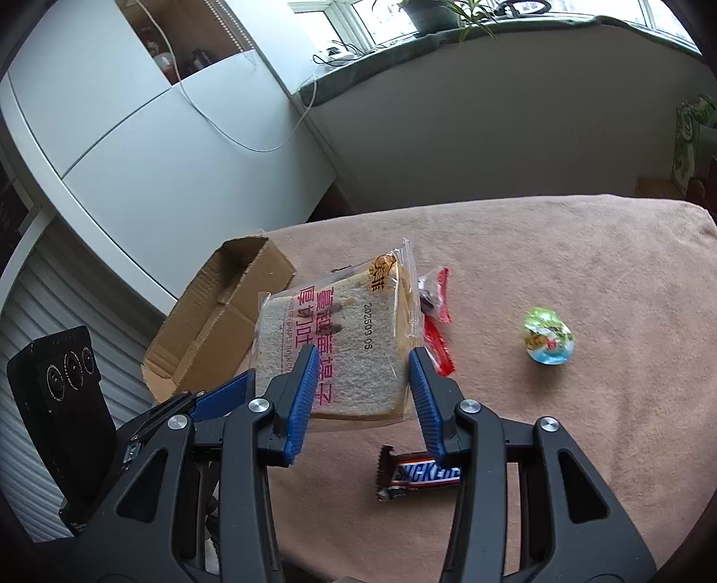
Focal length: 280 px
Which is further into the scene, the round jelly cup at pixel x=547, y=335 or point x=303, y=54? point x=303, y=54
What's the camera's distance to point x=382, y=324? 12 centimeters
How far from the camera would you say point x=399, y=77 is? 54 centimeters
How far away from the viewer does point x=310, y=400 sit? 10 centimeters
From the camera, how far is point x=356, y=368? 12 centimeters
Tell me how far into the scene point x=164, y=254 sits, measured from the camera. 43 centimeters
